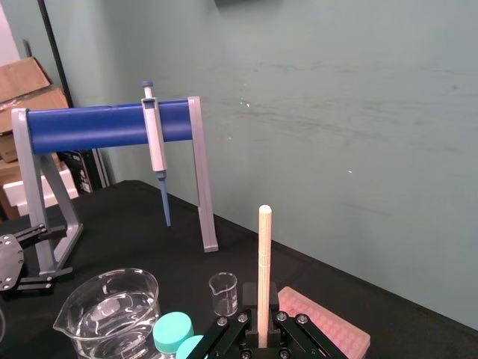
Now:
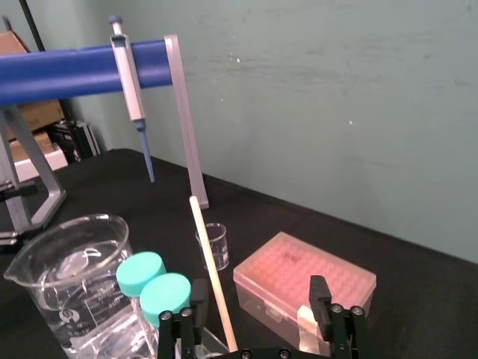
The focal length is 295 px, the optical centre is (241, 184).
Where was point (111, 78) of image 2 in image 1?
[138, 132]
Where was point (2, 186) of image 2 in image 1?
[36, 230]
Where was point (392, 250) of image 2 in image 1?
[385, 305]
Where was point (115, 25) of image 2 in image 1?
[146, 88]
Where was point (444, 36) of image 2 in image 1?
[435, 107]
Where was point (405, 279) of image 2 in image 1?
[397, 335]
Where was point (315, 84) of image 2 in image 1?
[319, 135]
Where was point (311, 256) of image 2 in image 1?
[313, 312]
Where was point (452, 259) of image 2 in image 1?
[439, 317]
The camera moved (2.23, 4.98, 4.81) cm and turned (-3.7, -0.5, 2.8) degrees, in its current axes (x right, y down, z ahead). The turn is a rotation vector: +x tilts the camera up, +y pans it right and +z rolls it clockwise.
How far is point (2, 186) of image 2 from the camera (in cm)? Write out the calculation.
In image 1: (36, 230)
Lens distortion: small
Without the rotation = (36, 230) rotated by (3.7, 0.5, -2.8) degrees = (44, 220)
Parallax in x = 44 - 2 = 42 px
Pixels from centre = 44 - 241 = -197 px
Depth = (focal length * move right - pixels from centre * move ahead) / parallax = (295 * 2.23 - (-197) * 4.81) / 42 = (657.85 - (-947.57)) / 42 = 1605.42 / 42 = 38.2 cm
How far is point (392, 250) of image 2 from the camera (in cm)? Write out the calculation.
In image 1: (385, 305)
Lens distortion: small
Without the rotation = (385, 305) rotated by (3.7, 0.5, -2.8) degrees = (390, 277)
Parallax in y = 277 - 250 = 27 px
Pixels from centre = 277 - 184 = 93 px
Depth = (focal length * move down - pixels from centre * move ahead) / parallax = (295 * 4.98 - 93 * 4.81) / 27 = (1469.1 - 447.33) / 27 = 1021.77 / 27 = 37.8 cm
